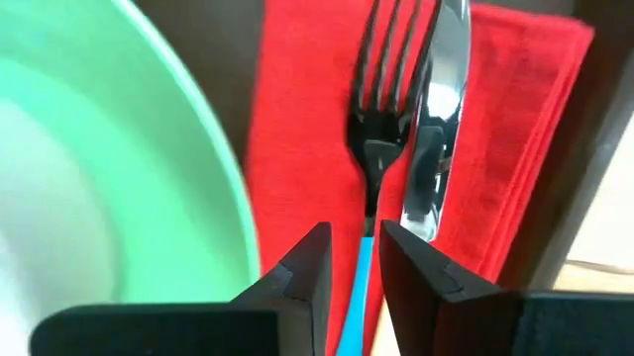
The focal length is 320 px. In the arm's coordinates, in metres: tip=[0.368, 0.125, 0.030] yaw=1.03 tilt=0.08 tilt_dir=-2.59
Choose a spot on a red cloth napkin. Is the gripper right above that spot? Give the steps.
Red cloth napkin: pixel (304, 182)
Where the gripper would land: (352, 197)
Offset right in the image ≈ -0.020 m
Offset up in the image ≈ 0.007 m
Image right, in the arm's axes = (cos(yaw), sin(yaw)) = (cos(1.03), sin(1.03)) = (0.515, 0.857)
Image up, in the arm's axes = (-sin(yaw), cos(yaw)) = (-0.857, 0.515)
Move = offset right * image right + offset up * image up = -0.020 * (0.515, 0.857) + 0.007 * (-0.857, 0.515) = (-0.016, -0.014) m
Target = tip + move = (0.368, 0.125) + (-0.016, -0.014) = (0.352, 0.111) m
Distance to move = sqrt((-0.016)^2 + (-0.014)^2) = 0.021 m
Lined up (within 0.02 m)? 0.021 >= 0.02, so no
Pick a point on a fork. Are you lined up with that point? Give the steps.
Fork: pixel (379, 122)
Where the gripper would land: (352, 197)
Offset right in the image ≈ 0.010 m
Offset up in the image ≈ 0.033 m
Image right, in the arm's axes = (cos(yaw), sin(yaw)) = (cos(1.03), sin(1.03)) = (0.515, 0.857)
Image up, in the arm's axes = (-sin(yaw), cos(yaw)) = (-0.857, 0.515)
Move = offset right * image right + offset up * image up = 0.010 * (0.515, 0.857) + 0.033 * (-0.857, 0.515) = (-0.023, 0.026) m
Target = tip + move = (0.368, 0.125) + (-0.023, 0.026) = (0.345, 0.151) m
Distance to move = sqrt((-0.023)^2 + 0.026^2) = 0.035 m
Lined up (within 0.02 m)? 0.035 >= 0.02, so no
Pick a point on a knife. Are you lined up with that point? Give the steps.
Knife: pixel (443, 99)
Where the gripper would land: (352, 197)
Offset right in the image ≈ 0.034 m
Offset up in the image ≈ 0.043 m
Image right, in the arm's axes = (cos(yaw), sin(yaw)) = (cos(1.03), sin(1.03)) = (0.515, 0.857)
Image up, in the arm's axes = (-sin(yaw), cos(yaw)) = (-0.857, 0.515)
Move = offset right * image right + offset up * image up = 0.034 * (0.515, 0.857) + 0.043 * (-0.857, 0.515) = (-0.019, 0.051) m
Target = tip + move = (0.368, 0.125) + (-0.019, 0.051) = (0.349, 0.176) m
Distance to move = sqrt((-0.019)^2 + 0.051^2) = 0.054 m
Lined up (within 0.02 m)? 0.054 >= 0.02, so no
